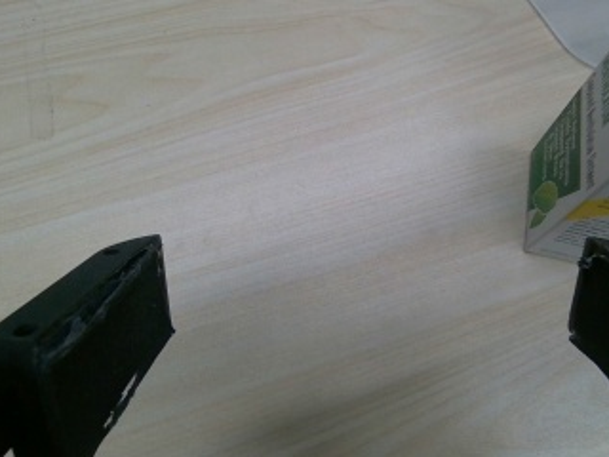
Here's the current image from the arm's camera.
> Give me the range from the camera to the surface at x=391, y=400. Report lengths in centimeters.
12.9 cm
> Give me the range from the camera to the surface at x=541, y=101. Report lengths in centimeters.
17.2 cm
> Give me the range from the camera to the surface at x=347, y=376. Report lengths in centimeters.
13.3 cm
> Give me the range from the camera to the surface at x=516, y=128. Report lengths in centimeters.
16.8 cm
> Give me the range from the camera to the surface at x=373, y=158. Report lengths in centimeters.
16.6 cm
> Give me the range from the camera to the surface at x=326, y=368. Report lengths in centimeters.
13.5 cm
